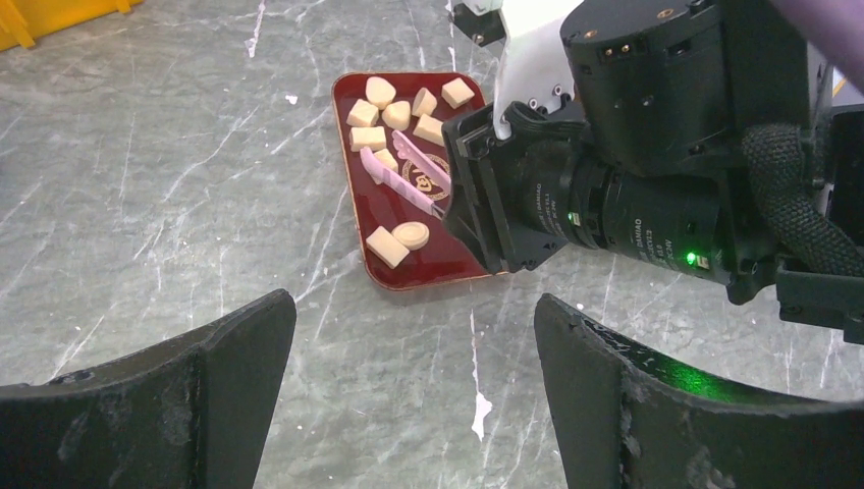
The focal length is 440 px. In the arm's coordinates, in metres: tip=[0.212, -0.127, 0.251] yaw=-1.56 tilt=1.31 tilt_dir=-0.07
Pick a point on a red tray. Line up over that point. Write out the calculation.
Red tray: pixel (442, 264)
Where the gripper would land: (333, 380)
Gap right in the image ≈ 0.091 m
Gap up in the image ≈ 0.111 m
Image right, in the arm's axes = (cos(yaw), sin(yaw)) = (cos(-1.56), sin(-1.56)) = (0.011, -1.000)
Image up, in the arm's axes = (-sin(yaw), cos(yaw)) = (1.000, 0.011)
Move = gap right × image right + gap up × image up = 0.091 × (0.011, -1.000) + 0.111 × (1.000, 0.011) = (0.112, -0.090) m
Goal = tip + move = (0.212, -0.127) + (0.112, -0.090) = (0.324, -0.217) m
Length of the move = √(0.112² + (-0.090)²) = 0.144 m
Lined up to begin with (within 0.02 m)? 0.144 ≥ 0.02, so no
